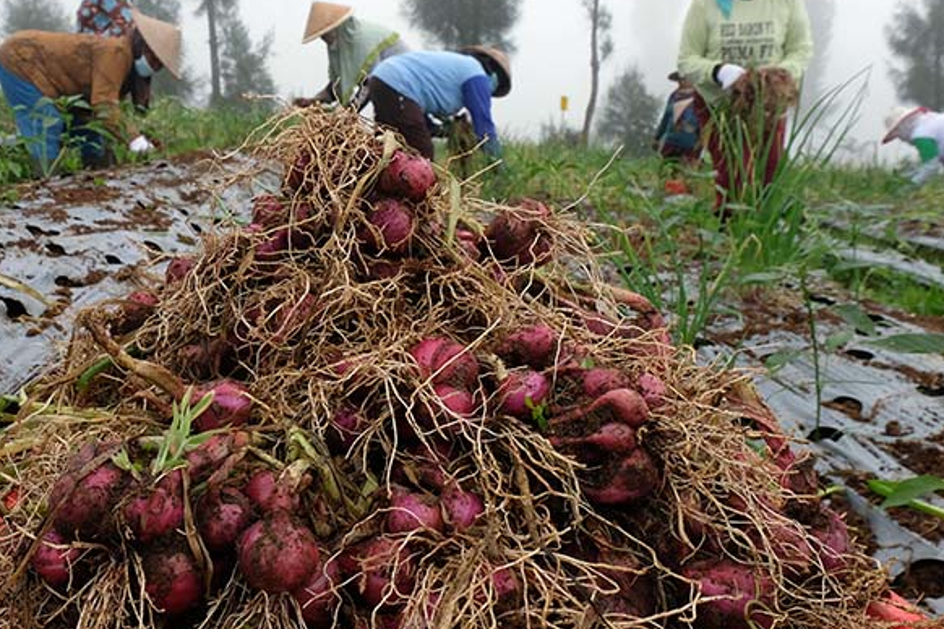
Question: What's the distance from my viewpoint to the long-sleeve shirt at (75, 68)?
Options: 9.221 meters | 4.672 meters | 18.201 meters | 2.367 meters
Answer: 4.672 meters

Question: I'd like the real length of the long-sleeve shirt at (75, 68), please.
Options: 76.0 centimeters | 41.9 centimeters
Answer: 76.0 centimeters

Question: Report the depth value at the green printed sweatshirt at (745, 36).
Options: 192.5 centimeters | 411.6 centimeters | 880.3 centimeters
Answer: 411.6 centimeters

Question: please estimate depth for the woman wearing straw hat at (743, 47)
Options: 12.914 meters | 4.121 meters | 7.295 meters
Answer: 4.121 meters

